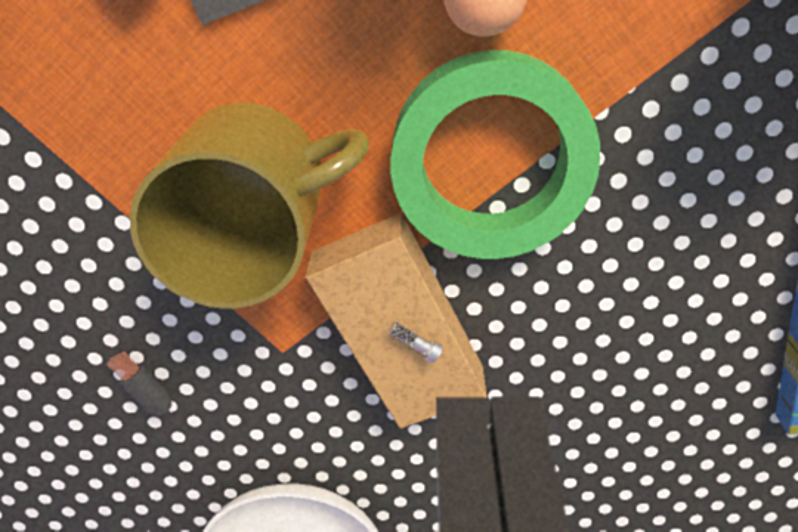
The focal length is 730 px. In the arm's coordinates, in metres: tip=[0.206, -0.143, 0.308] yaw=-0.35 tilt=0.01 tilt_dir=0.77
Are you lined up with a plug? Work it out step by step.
Plug: at (141, 384)
Going straight down, the gripper lands at: (436, 41)
Error right in the picture ~ -0.190 m
Error up in the picture ~ -0.209 m
Picture right, in the arm's axes = (cos(yaw), sin(yaw)) = (cos(-0.35), sin(-0.35)) = (0.939, -0.343)
Picture up, in the arm's axes = (-sin(yaw), cos(yaw)) = (0.343, 0.939)
Move = error right * picture right + error up * picture up = -0.190 * (0.939, -0.343) + (-0.209) * (0.343, 0.939) = (-0.250, -0.131) m
Target = tip + move = (0.206, -0.143) + (-0.250, -0.131) = (-0.044, -0.274) m
Length of the move = sqrt((-0.250)**2 + (-0.131)**2) = 0.282 m
Lined up (within 0.02 m)? 0.282 >= 0.02, so no
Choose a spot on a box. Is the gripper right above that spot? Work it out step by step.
Box: at (386, 293)
Going straight down, the gripper lands at: (436, 41)
Error right in the picture ~ -0.029 m
Error up in the picture ~ -0.131 m
Picture right, in the arm's axes = (cos(yaw), sin(yaw)) = (cos(-0.35), sin(-0.35)) = (0.939, -0.343)
Picture up, in the arm's axes = (-sin(yaw), cos(yaw)) = (0.343, 0.939)
Move = error right * picture right + error up * picture up = -0.029 * (0.939, -0.343) + (-0.131) * (0.343, 0.939) = (-0.072, -0.113) m
Target = tip + move = (0.206, -0.143) + (-0.072, -0.113) = (0.134, -0.256) m
Length of the move = sqrt((-0.072)**2 + (-0.113)**2) = 0.134 m
Lined up (within 0.02 m)? 0.134 >= 0.02, so no
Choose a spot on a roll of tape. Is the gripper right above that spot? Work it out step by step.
Roll of tape: at (537, 210)
Going straight down, the gripper lands at: (436, 41)
Error right in the picture ~ 0.054 m
Error up in the picture ~ -0.088 m
Picture right, in the arm's axes = (cos(yaw), sin(yaw)) = (cos(-0.35), sin(-0.35)) = (0.939, -0.343)
Picture up, in the arm's axes = (-sin(yaw), cos(yaw)) = (0.343, 0.939)
Move = error right * picture right + error up * picture up = 0.054 * (0.939, -0.343) + (-0.088) * (0.343, 0.939) = (0.021, -0.101) m
Target = tip + move = (0.206, -0.143) + (0.021, -0.101) = (0.227, -0.244) m
Length of the move = sqrt(0.021**2 + (-0.101)**2) = 0.103 m
Lined up (within 0.02 m)? 0.103 >= 0.02, so no
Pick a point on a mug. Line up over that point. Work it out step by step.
Mug: at (232, 209)
Going straight down, the gripper lands at: (436, 41)
Error right in the picture ~ -0.117 m
Error up in the picture ~ -0.091 m
Picture right, in the arm's axes = (cos(yaw), sin(yaw)) = (cos(-0.35), sin(-0.35)) = (0.939, -0.343)
Picture up, in the arm's axes = (-sin(yaw), cos(yaw)) = (0.343, 0.939)
Move = error right * picture right + error up * picture up = -0.117 * (0.939, -0.343) + (-0.091) * (0.343, 0.939) = (-0.141, -0.045) m
Target = tip + move = (0.206, -0.143) + (-0.141, -0.045) = (0.065, -0.188) m
Length of the move = sqrt((-0.141)**2 + (-0.045)**2) = 0.148 m
Lined up to begin with (within 0.02 m)? 0.148 >= 0.02, so no
